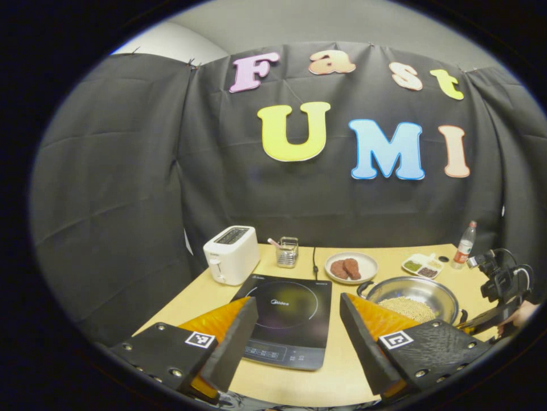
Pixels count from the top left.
Measure pixel (x=397, y=293) to pixel (x=190, y=157), straight line. Give it in centimeters. A rough figure will do. Digits only. -> 126
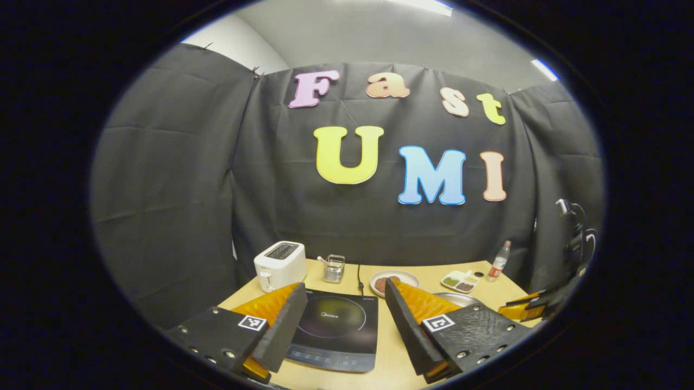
Measure pixel (x=428, y=306) to pixel (x=397, y=212), straight line. Give it in centimeters. A rough figure will do. Digits only. -> 78
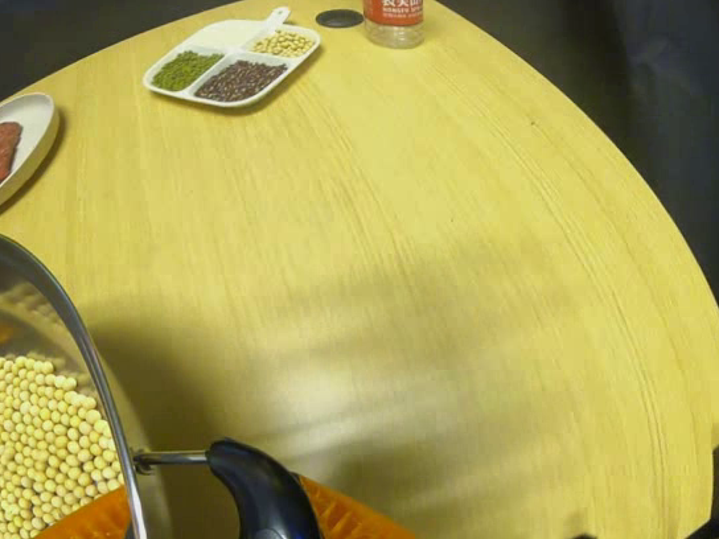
Measure pixel (x=296, y=29) to pixel (x=1, y=278), straight line. Give it in centimeters. A rough figure will do. Digits only. -> 42
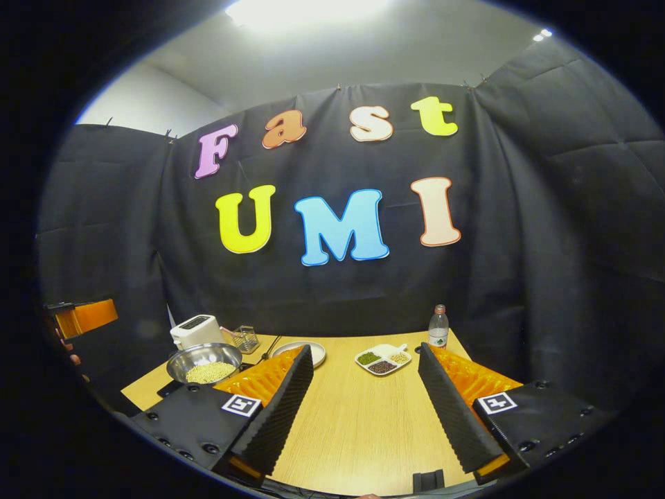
Measure pixel (x=325, y=401) to pixel (x=296, y=276), straight line. Give it in centimeters. A rough figure will do. Digits only. -> 57
